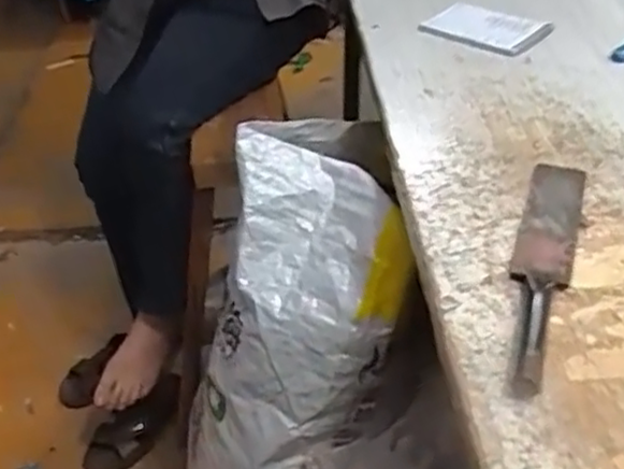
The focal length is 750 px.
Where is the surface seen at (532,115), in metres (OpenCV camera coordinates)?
(0.253, -0.136, 0.868)

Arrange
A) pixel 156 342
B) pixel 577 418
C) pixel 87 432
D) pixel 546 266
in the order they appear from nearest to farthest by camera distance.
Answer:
1. pixel 577 418
2. pixel 546 266
3. pixel 156 342
4. pixel 87 432

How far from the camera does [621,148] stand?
0.810 metres

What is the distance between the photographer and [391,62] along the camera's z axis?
1.012m

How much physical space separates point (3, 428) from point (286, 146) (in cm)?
102.5

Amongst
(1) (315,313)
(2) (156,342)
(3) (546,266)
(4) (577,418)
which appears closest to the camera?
(4) (577,418)

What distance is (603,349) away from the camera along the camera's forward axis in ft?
1.895

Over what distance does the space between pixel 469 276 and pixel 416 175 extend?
165 millimetres

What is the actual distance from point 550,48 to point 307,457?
625mm

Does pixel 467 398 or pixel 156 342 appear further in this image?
pixel 156 342

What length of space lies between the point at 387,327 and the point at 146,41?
31.30 inches

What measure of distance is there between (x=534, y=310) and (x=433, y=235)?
126 millimetres

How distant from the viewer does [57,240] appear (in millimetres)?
2110

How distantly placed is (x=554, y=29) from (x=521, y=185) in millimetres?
411

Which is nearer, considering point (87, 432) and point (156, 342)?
point (156, 342)

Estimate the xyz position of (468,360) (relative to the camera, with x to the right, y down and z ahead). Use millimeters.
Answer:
(118, 95, 569)

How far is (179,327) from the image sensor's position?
1503 mm

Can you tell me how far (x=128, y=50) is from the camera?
4.646 feet

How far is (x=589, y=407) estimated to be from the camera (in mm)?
531

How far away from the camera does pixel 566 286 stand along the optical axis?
62.4cm

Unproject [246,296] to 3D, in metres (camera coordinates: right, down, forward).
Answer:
(-0.078, 0.074, 0.893)

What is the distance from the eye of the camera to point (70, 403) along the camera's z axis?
1.585 m

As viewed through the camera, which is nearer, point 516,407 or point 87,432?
point 516,407
